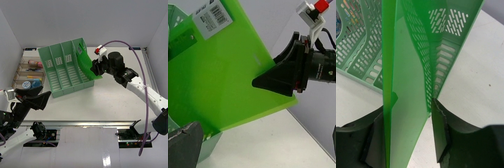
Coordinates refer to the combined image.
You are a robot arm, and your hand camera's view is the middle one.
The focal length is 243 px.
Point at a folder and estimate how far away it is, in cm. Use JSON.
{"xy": [218, 73], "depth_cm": 48.9}
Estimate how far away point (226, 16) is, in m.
0.424
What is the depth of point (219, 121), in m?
0.552
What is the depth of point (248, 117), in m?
0.526
